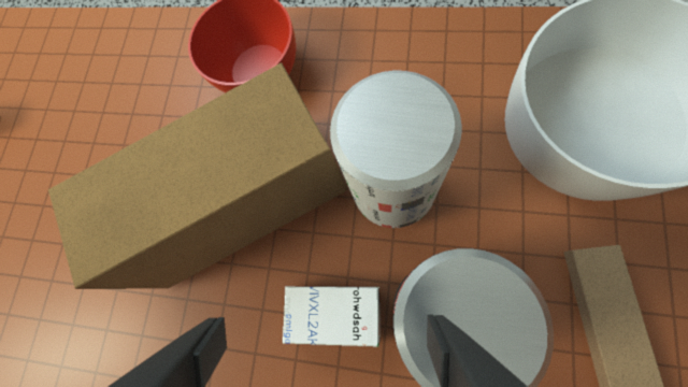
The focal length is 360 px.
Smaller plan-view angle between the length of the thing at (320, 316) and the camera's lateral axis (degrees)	1
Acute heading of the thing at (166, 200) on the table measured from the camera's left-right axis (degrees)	28
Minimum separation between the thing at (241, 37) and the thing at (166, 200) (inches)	1.3
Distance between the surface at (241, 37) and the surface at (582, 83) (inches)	11.8
